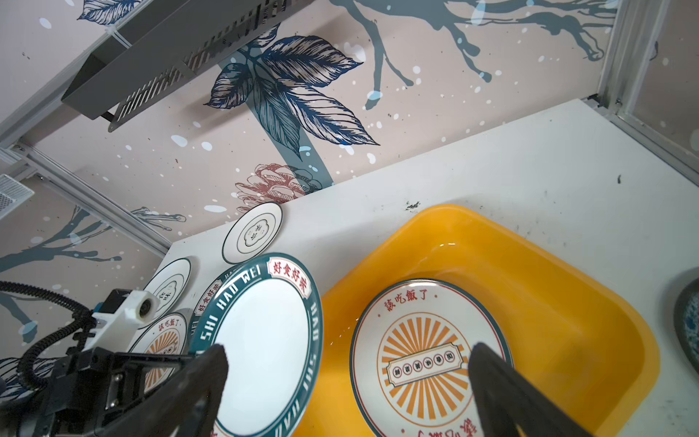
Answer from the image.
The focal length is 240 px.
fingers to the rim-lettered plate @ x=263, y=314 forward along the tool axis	13 cm
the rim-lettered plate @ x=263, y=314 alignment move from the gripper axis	left 9 cm, down 12 cm
